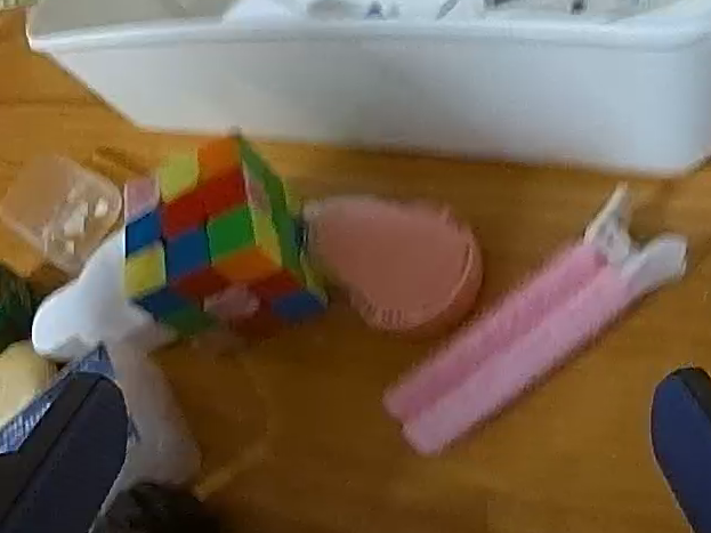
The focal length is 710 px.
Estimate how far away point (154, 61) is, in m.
0.278
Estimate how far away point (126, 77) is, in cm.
30.1
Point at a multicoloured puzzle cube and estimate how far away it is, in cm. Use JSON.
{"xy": [211, 228], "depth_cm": 23.2}
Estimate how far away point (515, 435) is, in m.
0.211
